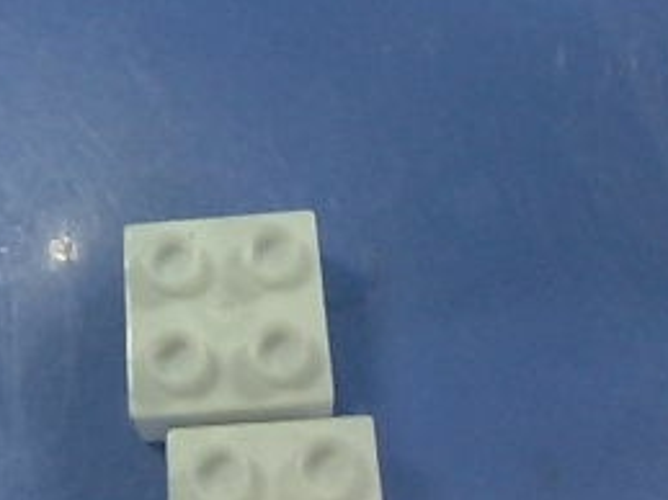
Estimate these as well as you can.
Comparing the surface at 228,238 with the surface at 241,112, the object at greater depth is the surface at 241,112.
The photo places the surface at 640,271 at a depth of 22 cm.
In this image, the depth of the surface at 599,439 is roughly 21 cm.
